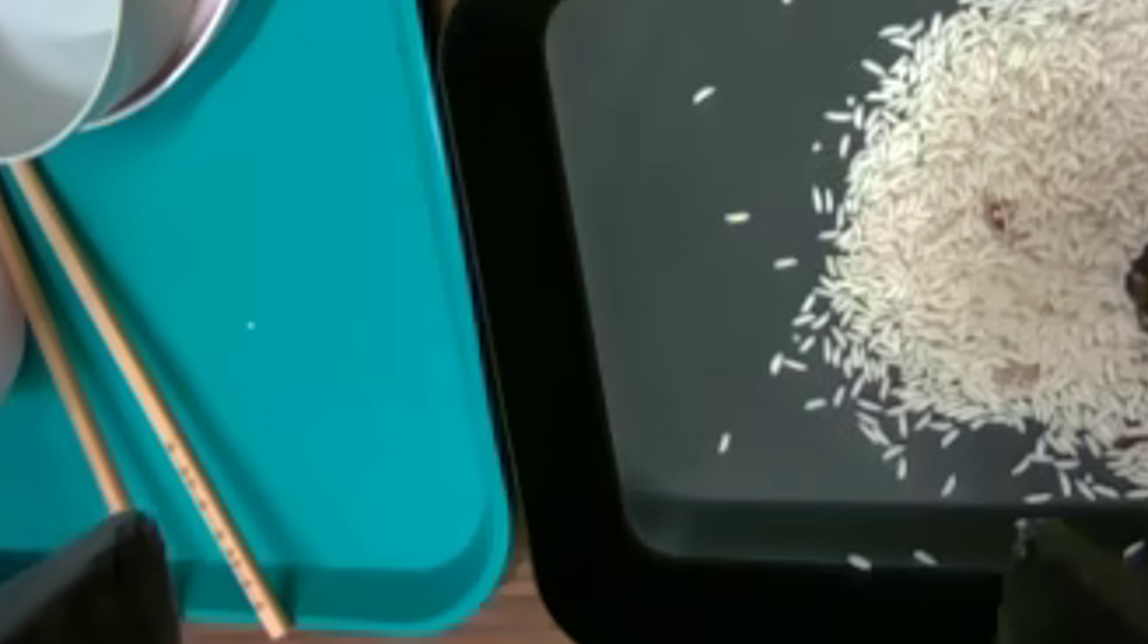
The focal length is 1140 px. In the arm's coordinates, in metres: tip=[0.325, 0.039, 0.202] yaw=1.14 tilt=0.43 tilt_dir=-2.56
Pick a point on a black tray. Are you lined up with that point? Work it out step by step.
Black tray: pixel (687, 589)
Spot straight below the gripper: (884, 143)
Offset right in the picture ~ -0.047 m
Offset up in the picture ~ -0.133 m
Picture right, in the arm's axes = (cos(yaw), sin(yaw)) = (cos(1.14), sin(1.14)) = (0.418, 0.909)
Picture up, in the arm's axes = (-sin(yaw), cos(yaw)) = (-0.909, 0.418)
Move = offset right * picture right + offset up * picture up = -0.047 * (0.418, 0.909) + (-0.133) * (-0.909, 0.418) = (0.101, -0.098) m
Goal = tip + move = (0.325, 0.039) + (0.101, -0.098) = (0.426, -0.059) m
Length of the move = sqrt(0.101**2 + (-0.098)**2) = 0.141 m
Lined up (within 0.02 m)? 0.141 >= 0.02, so no
